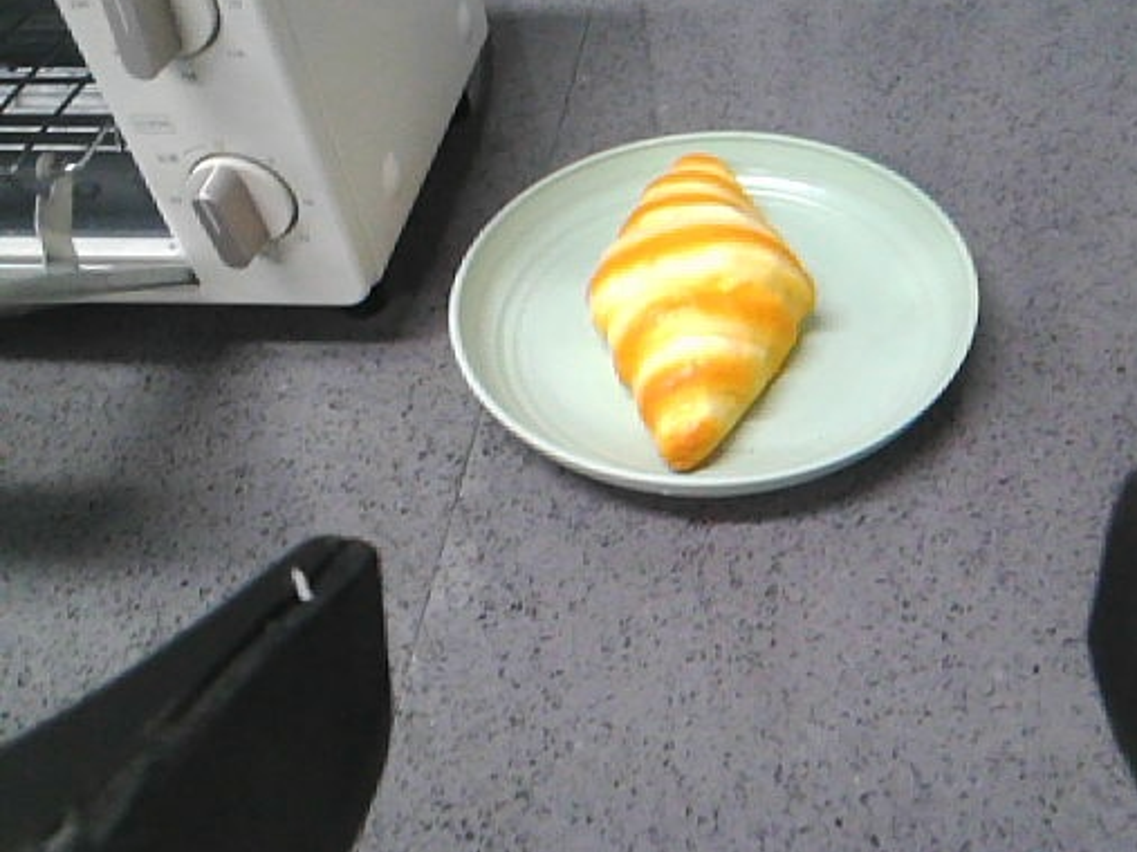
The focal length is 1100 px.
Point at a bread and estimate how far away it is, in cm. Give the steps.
Location: (700, 297)
Edge pixels: (615, 368), (782, 241)
Size in the image = √((782 - 615)² + (368 - 241)²) = 210 px
True size ≈ 7.6 cm
Depth = focal length × true size / size in the image = 1100 × 7.6 / 210 = 39.8 cm
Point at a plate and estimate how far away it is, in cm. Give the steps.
Location: (889, 330)
Edge pixels: (449, 313), (976, 313)
Size in the image = 976 - 449 = 527 px
True size ≈ 19.2 cm
Depth = focal length × true size / size in the image = 1100 × 19.2 / 527 = 40.1 cm
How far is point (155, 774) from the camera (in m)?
0.075
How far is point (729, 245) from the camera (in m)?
0.391
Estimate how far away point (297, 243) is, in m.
0.394
